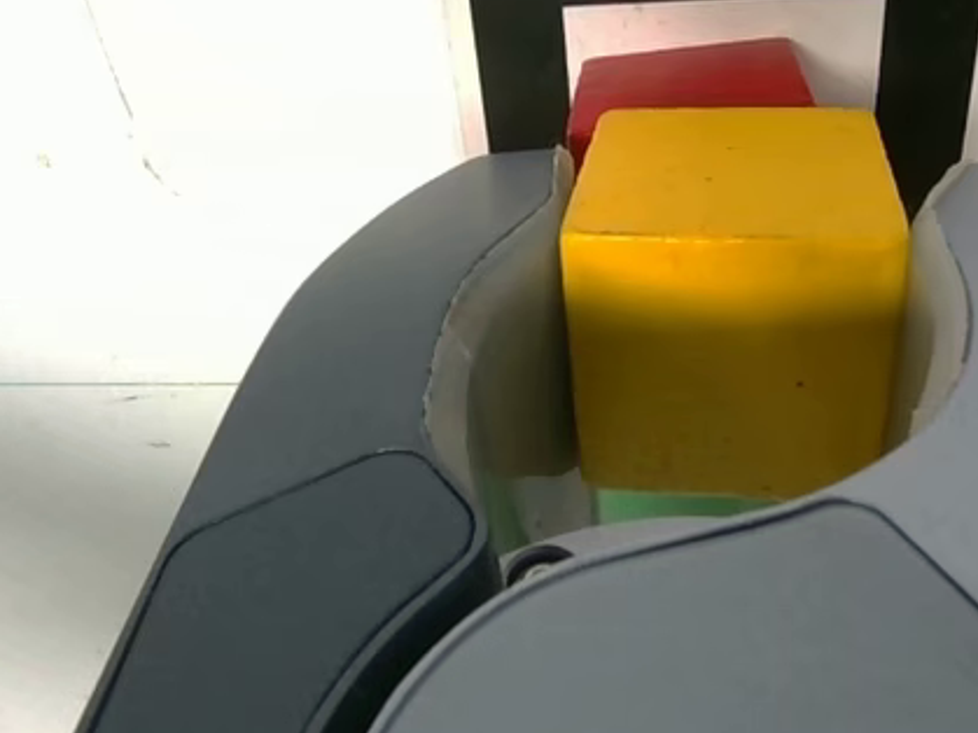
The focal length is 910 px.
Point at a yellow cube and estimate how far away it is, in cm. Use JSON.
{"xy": [734, 241], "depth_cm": 10.0}
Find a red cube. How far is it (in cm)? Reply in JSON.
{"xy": [745, 73], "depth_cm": 16.4}
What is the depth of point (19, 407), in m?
0.243
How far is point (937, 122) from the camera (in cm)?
18.3
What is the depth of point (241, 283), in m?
0.217
